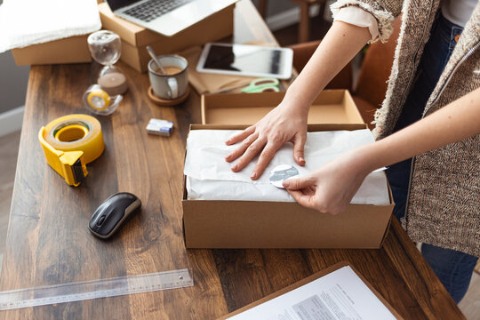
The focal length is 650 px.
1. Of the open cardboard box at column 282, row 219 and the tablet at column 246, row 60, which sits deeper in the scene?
It would be the tablet.
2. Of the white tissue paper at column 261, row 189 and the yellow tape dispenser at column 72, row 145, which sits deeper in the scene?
It would be the yellow tape dispenser.
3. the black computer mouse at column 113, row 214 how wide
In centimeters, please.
Roughly 4.9cm.
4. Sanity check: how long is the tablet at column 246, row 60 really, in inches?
About 8.0in, I think.
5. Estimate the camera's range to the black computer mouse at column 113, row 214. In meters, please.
The camera is 1.086m from the black computer mouse at column 113, row 214.
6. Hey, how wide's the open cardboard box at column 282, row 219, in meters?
Something like 0.323m.
